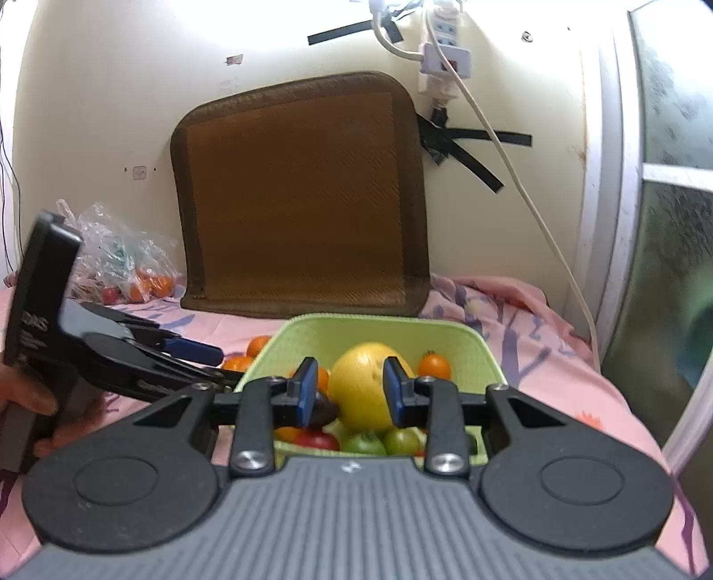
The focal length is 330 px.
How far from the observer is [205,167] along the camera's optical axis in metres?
0.445

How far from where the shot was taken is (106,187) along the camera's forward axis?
0.488 meters

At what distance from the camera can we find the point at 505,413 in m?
0.072

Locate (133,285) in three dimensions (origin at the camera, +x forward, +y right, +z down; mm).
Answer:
(447, -340, -1)

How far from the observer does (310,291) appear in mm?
460

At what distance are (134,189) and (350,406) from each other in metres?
0.539

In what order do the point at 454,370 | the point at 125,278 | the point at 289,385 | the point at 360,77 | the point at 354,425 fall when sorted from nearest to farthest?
the point at 289,385 < the point at 354,425 < the point at 454,370 < the point at 360,77 < the point at 125,278

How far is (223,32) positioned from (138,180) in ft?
0.950

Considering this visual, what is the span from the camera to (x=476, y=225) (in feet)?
1.448

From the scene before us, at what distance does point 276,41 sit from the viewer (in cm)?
38.7

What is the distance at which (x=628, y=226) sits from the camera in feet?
1.099

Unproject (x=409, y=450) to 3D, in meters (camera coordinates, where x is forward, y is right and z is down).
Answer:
(0.174, 0.036, 0.096)

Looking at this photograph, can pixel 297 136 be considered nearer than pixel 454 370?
No

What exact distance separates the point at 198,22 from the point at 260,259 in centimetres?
42.8

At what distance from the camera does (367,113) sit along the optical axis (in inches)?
15.50

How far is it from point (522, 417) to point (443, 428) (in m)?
0.024

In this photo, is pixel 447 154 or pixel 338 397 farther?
pixel 447 154

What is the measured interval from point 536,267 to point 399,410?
447mm

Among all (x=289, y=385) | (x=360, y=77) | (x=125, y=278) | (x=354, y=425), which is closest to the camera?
(x=289, y=385)

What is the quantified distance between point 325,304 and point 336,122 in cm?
24.2

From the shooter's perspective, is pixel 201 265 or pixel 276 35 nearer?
pixel 276 35

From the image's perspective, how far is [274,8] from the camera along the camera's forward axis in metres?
0.369

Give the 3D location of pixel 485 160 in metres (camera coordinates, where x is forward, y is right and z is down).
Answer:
(0.413, 0.191, -0.174)
